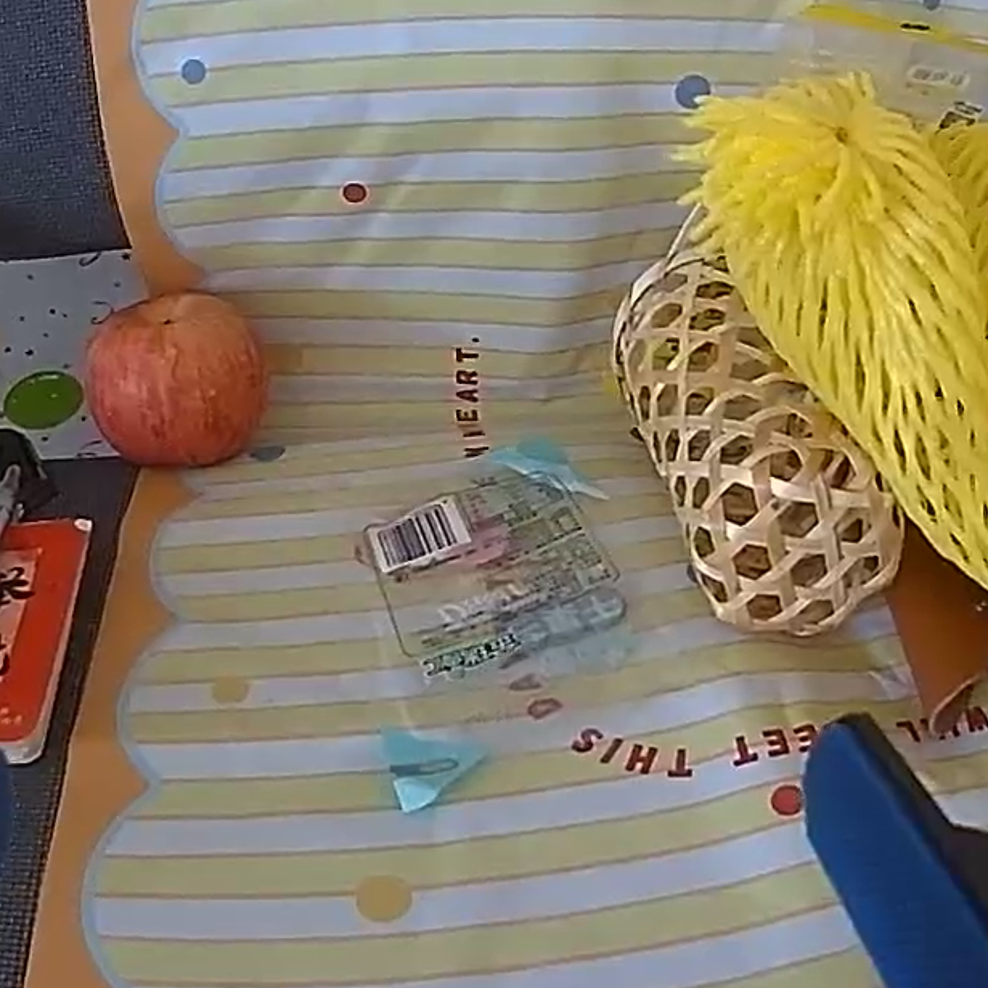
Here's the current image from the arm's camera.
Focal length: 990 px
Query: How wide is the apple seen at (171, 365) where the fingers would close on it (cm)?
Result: approximately 7.5 cm
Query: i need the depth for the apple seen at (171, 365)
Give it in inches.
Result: approximately 14.7 in
